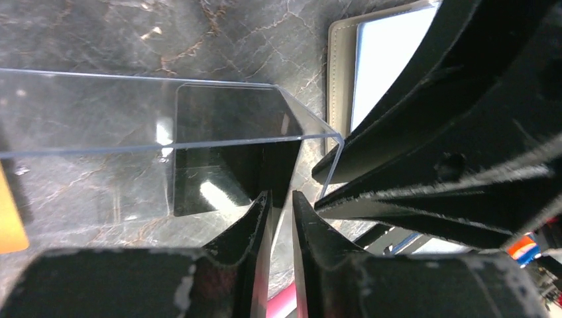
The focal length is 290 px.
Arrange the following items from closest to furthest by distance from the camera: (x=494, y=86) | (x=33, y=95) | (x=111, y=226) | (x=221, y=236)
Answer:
(x=494, y=86), (x=221, y=236), (x=33, y=95), (x=111, y=226)

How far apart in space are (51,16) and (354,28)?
0.476 ft

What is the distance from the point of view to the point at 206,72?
0.482 ft

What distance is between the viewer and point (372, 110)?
0.393 ft

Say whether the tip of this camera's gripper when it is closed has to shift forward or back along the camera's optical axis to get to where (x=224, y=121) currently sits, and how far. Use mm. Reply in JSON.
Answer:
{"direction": "back", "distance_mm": 30}

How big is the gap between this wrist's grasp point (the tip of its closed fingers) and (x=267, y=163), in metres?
0.040

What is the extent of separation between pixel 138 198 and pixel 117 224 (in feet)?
0.073

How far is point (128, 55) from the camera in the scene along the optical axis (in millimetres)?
127

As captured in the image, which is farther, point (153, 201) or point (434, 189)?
point (153, 201)

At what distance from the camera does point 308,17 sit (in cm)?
15.5

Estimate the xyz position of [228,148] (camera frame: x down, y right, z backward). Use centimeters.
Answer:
(-0.7, -3.5, -17.8)

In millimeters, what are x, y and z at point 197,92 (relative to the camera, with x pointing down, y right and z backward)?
(-33, -43, -141)

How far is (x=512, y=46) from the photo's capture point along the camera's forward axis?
3.22 inches

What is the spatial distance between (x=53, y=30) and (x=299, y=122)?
0.342 feet

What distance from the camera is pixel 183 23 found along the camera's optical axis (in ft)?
0.424

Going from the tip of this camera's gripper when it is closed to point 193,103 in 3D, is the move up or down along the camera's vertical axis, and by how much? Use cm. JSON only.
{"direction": "up", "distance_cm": 4.4}

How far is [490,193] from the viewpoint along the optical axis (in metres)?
0.105

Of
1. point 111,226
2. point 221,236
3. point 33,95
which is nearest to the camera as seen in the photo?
point 221,236

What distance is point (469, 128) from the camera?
0.244ft

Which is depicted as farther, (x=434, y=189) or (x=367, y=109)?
(x=367, y=109)

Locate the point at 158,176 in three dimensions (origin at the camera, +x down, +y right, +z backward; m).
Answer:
(0.009, -0.075, -0.168)

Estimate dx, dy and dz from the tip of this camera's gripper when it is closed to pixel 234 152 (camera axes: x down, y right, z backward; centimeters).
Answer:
(-2.3, -3.0, -3.2)

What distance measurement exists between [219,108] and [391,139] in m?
0.076

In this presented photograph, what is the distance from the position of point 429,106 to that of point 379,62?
0.325ft

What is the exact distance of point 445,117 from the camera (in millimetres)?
107

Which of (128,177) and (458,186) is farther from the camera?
(128,177)
